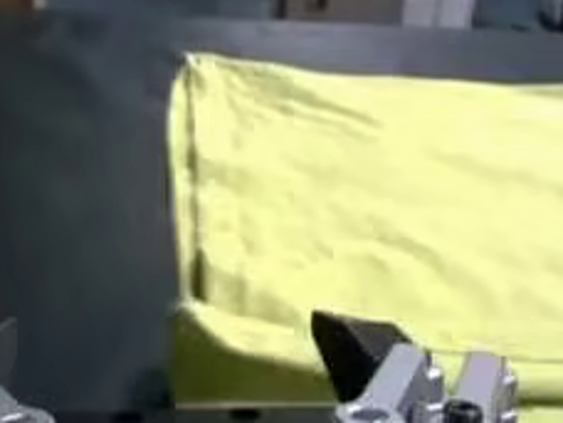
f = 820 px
Query: How much distance separates the camera from point 285,184? (Unit: inches) Leave out the unit.
Result: 15.6
Query: Which sits closer to the camera, point 354,6 or the shirt near 532,228, in this frame?
Result: shirt near 532,228
Query: Tell me the distance from the camera to point 472,92. (Unit: inches) Leave out the unit.
Result: 19.8
Query: Range to point 70,199? (Unit: inches) Leave out the unit.
Result: 14.6
Query: whats closer to the camera point 534,209 or point 117,238
Result: point 117,238
Query: Find the depth of point 554,268. (Unit: inches) Leave out the unit.
Result: 14.5
Query: Quick check: how far is the shirt near 532,228 from point 472,92? (Unit: inches) Leave out the unit.
Result: 5.3
